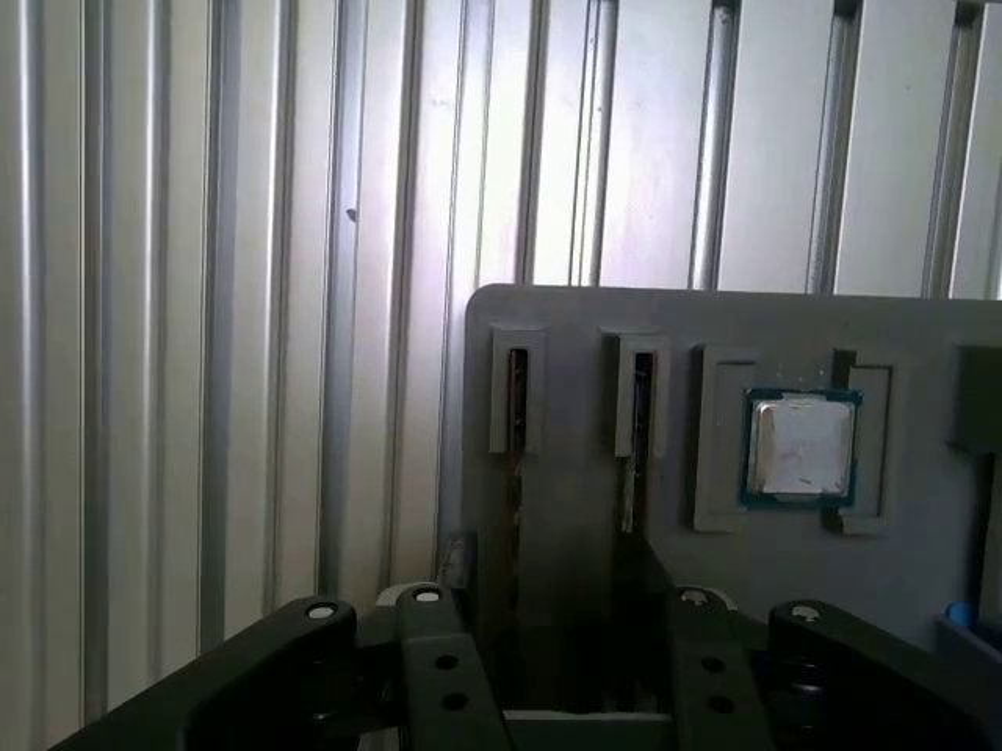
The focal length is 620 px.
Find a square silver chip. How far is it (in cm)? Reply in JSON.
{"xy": [802, 431], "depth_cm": 18.7}
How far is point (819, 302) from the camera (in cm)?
19.6
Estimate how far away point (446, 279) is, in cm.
20.1
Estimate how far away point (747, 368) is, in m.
0.188
